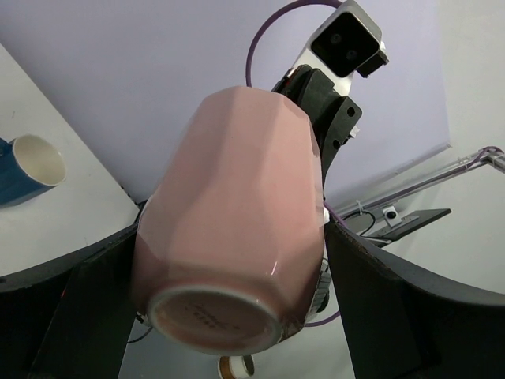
the pink faceted mug at <230, 244> end-to-end length (centimeters) ... 12
grip width for the pink faceted mug at <230, 244> (centimeters) ... 7
